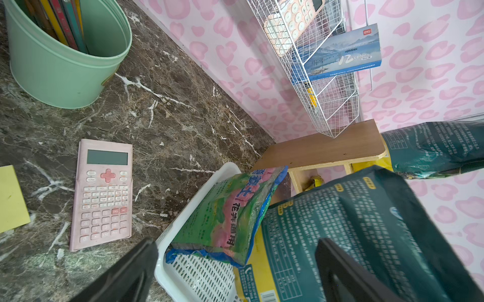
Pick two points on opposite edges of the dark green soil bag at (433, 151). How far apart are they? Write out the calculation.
True span ≈ 14.9 cm
Edges: (432, 122), (434, 178)
Span in pixels = √((434 − 432)² + (178 − 122)²) = 56 px
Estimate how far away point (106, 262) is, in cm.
28.2
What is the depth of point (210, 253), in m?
0.24
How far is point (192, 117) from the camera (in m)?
0.49
